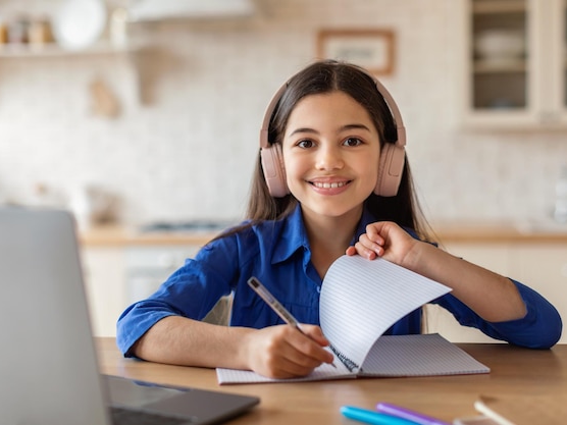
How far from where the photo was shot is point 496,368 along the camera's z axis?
3.75ft

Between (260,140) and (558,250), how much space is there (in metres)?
2.00

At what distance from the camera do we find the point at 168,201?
397 centimetres

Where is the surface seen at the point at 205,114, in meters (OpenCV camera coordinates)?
(-0.38, -0.48, 3.90)

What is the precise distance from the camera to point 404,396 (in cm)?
99

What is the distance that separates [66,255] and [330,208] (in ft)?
2.65

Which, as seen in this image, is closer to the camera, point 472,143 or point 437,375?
point 437,375

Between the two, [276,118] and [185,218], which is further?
[185,218]

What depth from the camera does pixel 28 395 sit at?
787mm

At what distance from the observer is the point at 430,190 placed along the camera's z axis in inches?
150

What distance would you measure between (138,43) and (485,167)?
178 centimetres

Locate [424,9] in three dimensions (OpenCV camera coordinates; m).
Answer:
(0.66, -0.95, 3.75)

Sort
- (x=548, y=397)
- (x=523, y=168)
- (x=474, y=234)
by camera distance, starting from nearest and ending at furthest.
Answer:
(x=548, y=397), (x=474, y=234), (x=523, y=168)

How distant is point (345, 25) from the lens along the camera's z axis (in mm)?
3794

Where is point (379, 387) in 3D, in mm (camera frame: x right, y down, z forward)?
(125, 227, 1036)

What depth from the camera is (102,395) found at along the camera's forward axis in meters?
0.76

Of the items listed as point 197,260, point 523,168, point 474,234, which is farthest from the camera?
point 523,168

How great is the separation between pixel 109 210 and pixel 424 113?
1.62 meters

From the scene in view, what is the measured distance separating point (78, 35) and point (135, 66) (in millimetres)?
340

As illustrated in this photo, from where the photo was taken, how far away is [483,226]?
3.45 m

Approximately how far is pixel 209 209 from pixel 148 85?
2.23ft

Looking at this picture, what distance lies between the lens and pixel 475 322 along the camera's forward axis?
142 centimetres

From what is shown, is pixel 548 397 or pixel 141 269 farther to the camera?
pixel 141 269
